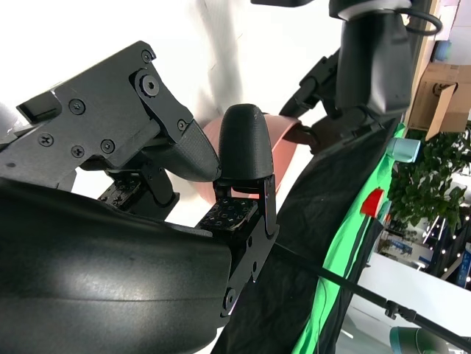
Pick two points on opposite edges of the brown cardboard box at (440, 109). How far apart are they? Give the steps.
Real span ≈ 33.9 cm
Opposite edges: (433, 135), (453, 66)
Span in the image = √((453 - 433)² + (135 - 66)²) = 72 px
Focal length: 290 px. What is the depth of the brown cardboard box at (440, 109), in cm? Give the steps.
Distance = focal length · real span / span in the image = 290 · 33.9 / 72 = 136.5 cm
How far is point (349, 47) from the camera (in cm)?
24.9
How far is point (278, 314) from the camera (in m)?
0.871
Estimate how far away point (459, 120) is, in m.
1.488
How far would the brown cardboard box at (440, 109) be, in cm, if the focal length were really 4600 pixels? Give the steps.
Distance = focal length · real span / span in the image = 4600 · 33.9 / 72 = 2165.8 cm
